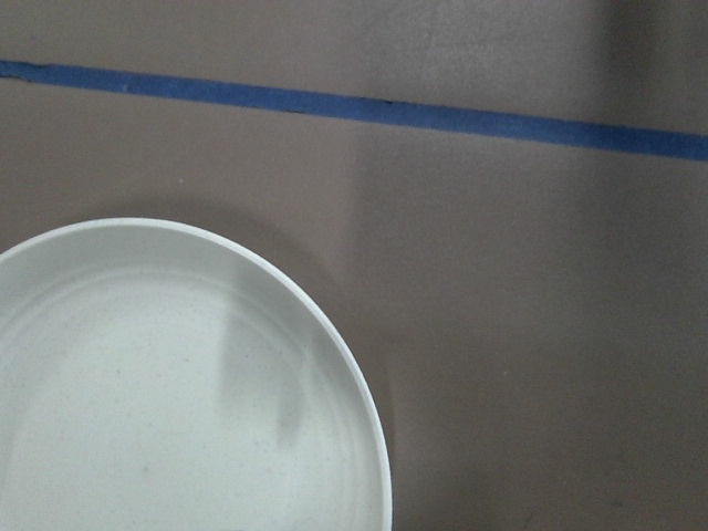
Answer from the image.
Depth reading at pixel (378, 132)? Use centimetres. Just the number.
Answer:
21.3
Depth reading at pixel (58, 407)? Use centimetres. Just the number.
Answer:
21.7
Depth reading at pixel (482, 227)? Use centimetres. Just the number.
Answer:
20.5
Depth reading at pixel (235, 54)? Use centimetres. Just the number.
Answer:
22.3
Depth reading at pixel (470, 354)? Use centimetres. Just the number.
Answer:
20.3
